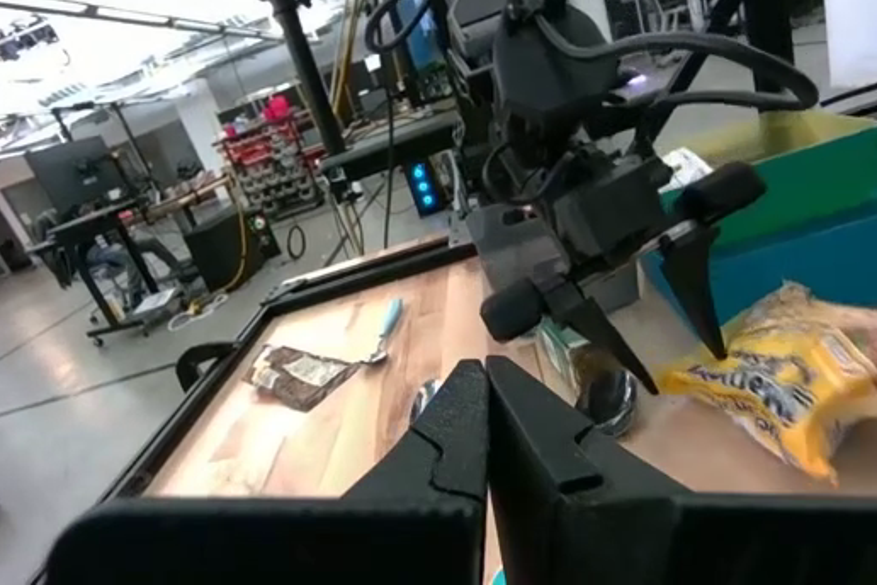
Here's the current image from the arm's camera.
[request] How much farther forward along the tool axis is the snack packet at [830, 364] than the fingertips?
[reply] The snack packet at [830, 364]: 0.144 metres.
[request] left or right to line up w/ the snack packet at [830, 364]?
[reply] Going by the photo, right.
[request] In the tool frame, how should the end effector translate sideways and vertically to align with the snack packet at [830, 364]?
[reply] Go 0.187 metres to the right and 0.074 metres down.
